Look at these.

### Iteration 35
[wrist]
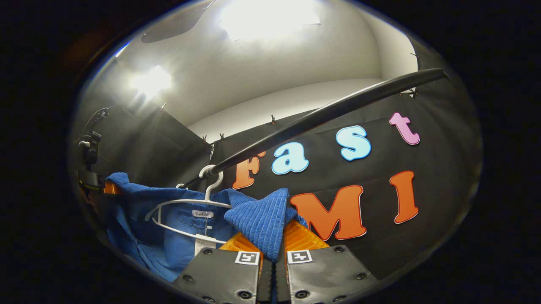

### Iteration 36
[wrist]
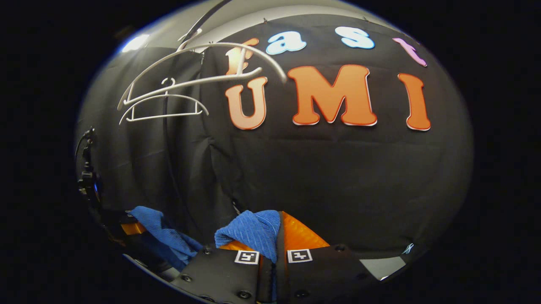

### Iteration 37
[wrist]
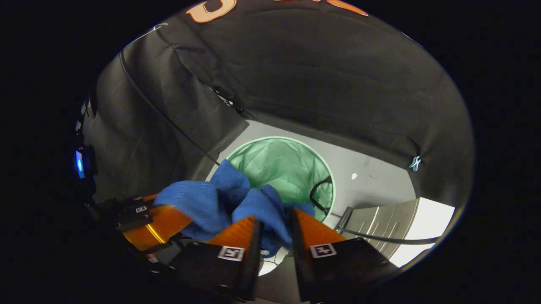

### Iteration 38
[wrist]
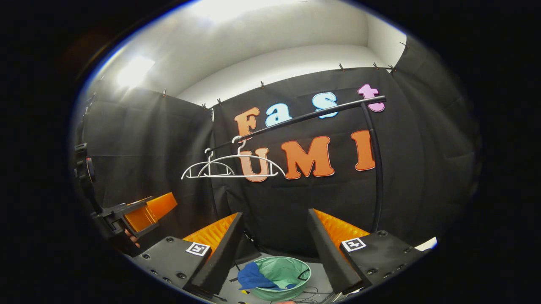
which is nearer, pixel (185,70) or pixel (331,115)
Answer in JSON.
{"estimate": "pixel (331,115)"}
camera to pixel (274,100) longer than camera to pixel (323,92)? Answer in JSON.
{"estimate": true}
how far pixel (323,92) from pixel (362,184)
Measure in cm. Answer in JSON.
{"estimate_cm": 80.5}
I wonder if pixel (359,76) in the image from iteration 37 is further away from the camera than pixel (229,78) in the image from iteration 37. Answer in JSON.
{"estimate": false}
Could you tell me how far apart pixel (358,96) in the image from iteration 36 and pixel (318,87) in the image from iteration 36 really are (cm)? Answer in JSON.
{"estimate_cm": 16.9}
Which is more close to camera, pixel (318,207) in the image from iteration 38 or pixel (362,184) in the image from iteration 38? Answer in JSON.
{"estimate": "pixel (362,184) in the image from iteration 38"}
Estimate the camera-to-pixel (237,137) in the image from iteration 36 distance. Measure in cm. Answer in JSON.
{"estimate_cm": 82.3}
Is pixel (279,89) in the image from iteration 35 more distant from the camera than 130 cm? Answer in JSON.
{"estimate": true}
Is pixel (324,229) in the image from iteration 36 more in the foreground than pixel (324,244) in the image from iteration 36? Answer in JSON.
{"estimate": false}
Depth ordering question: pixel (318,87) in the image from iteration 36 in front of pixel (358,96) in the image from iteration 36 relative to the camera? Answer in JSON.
{"estimate": false}
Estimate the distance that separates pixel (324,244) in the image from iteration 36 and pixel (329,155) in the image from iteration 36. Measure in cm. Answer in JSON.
{"estimate_cm": 49.8}
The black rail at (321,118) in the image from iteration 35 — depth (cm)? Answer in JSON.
{"estimate_cm": 12.7}
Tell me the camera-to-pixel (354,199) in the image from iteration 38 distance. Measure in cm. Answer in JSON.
{"estimate_cm": 74.3}
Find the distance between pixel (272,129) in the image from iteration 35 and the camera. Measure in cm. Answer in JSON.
{"estimate_cm": 100.2}
